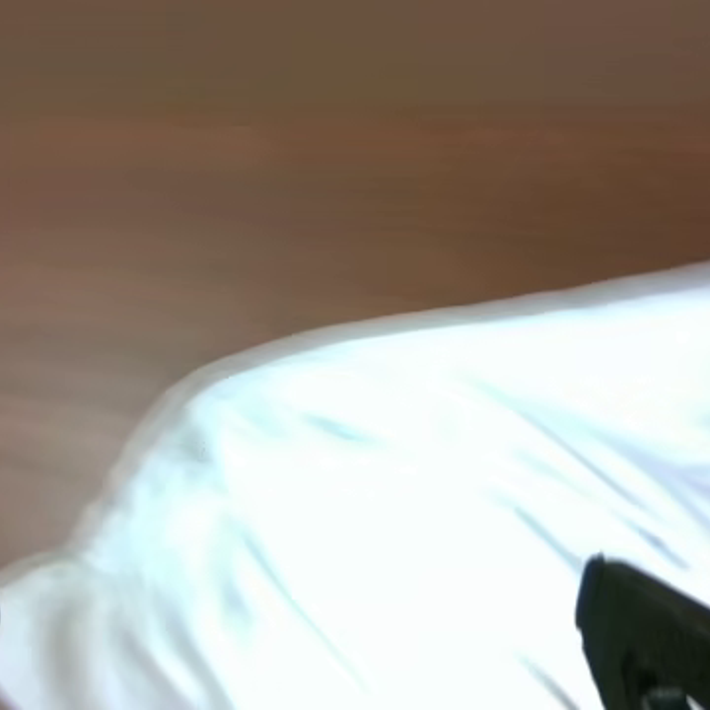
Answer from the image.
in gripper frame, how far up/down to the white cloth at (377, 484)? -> down 0.108m
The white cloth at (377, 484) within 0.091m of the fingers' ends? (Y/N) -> N
